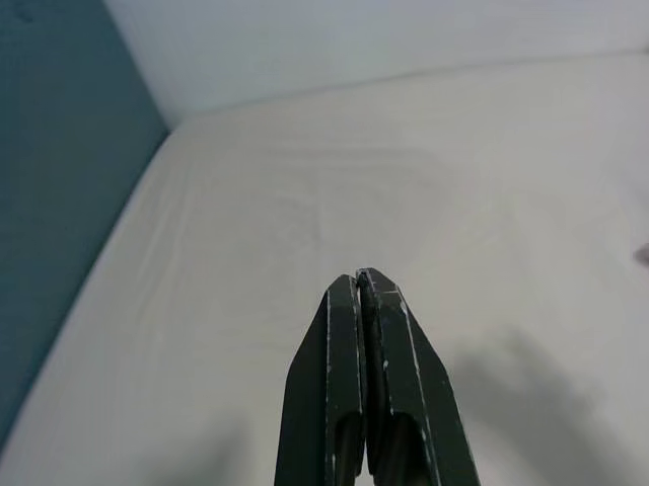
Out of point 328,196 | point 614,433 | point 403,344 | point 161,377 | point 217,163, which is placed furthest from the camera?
point 217,163

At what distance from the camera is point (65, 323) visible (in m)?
0.548

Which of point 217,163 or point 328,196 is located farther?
point 217,163

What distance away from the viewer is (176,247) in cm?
61.6

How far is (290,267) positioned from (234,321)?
0.098 meters

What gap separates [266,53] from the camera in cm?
83.2

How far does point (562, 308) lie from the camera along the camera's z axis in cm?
41.3

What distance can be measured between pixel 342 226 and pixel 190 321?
0.233m

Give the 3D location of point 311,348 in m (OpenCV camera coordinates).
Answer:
(-0.003, 0.020, 0.080)

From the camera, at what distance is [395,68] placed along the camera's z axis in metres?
0.854

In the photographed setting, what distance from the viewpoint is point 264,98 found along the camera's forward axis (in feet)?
2.877

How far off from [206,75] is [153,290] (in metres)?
0.512

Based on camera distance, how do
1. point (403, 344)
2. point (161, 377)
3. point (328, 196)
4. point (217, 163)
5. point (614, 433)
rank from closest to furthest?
point (403, 344) → point (614, 433) → point (161, 377) → point (328, 196) → point (217, 163)

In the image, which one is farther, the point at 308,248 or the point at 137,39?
the point at 137,39

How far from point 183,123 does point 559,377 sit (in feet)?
2.679

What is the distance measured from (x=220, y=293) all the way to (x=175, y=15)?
0.581 m

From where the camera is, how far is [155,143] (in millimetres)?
822

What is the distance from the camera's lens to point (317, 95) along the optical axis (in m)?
0.843

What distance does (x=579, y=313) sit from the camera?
1.331 ft

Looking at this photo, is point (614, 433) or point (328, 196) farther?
point (328, 196)

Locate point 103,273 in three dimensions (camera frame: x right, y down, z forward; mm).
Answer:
(-327, 45, 601)

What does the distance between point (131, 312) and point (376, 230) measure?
341 mm

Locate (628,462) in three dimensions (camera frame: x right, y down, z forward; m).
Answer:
(0.232, 0.170, 0.320)
